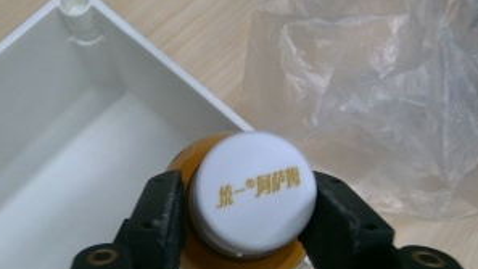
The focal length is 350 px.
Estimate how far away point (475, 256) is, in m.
0.252
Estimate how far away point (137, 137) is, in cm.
25.8
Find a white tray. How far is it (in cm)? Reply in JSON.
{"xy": [15, 168], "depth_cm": 24.7}
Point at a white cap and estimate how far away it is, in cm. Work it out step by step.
Pixel: (253, 189)
Edges: (224, 139), (278, 247)
Size in pixels = √((278 - 224)² + (247 - 139)²) = 121 px
Real size ≈ 3.0 cm
Depth = focal length · real size / size in pixels = 350 · 3.0 / 121 = 8.7 cm
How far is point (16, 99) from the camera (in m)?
0.212
